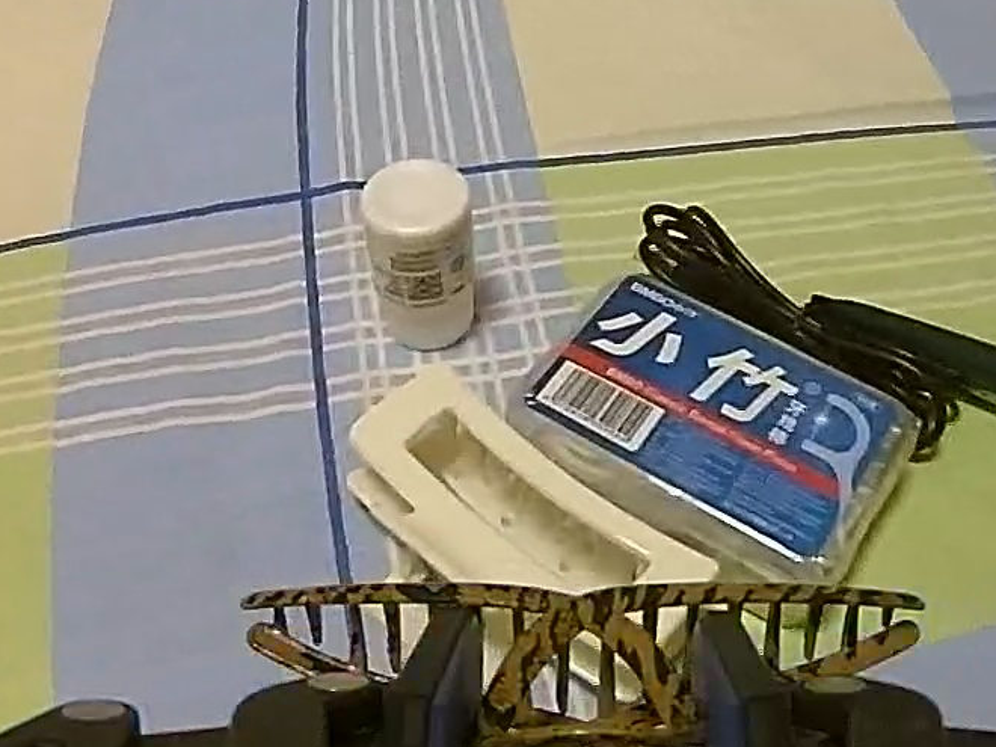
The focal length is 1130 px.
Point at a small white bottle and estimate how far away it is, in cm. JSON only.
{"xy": [417, 252], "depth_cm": 26.6}
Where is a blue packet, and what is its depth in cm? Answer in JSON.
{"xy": [719, 429], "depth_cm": 25.0}
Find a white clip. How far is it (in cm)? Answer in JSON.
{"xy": [515, 510], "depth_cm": 24.6}
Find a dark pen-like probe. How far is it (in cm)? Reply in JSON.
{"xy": [931, 350], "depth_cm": 28.1}
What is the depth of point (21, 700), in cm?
23.2
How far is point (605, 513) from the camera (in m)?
0.239
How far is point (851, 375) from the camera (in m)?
0.281
